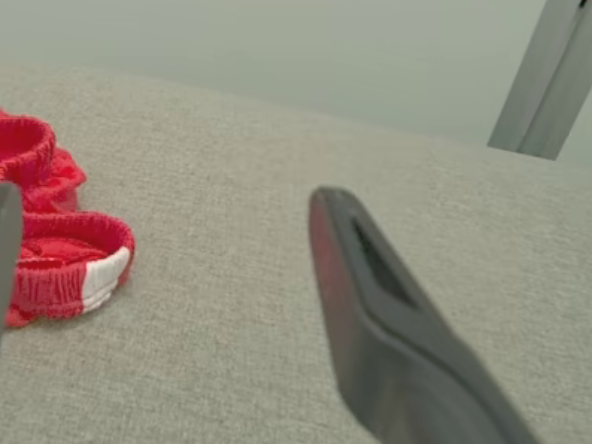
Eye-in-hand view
the spot at pixel 218,37 compared to the spot at pixel 287,215, nearer: spot at pixel 287,215
the spot at pixel 191,218 compared to the spot at pixel 527,209, nearer: spot at pixel 191,218
the spot at pixel 64,291 compared to the spot at pixel 164,170, nearer: spot at pixel 64,291
camera-to-spot at pixel 237,283 distance (meters): 0.314
range the spot at pixel 191,218 to the spot at pixel 237,283 (meters): 0.051
dist the spot at pixel 218,37 to the spot at pixel 527,209 (meters): 0.445
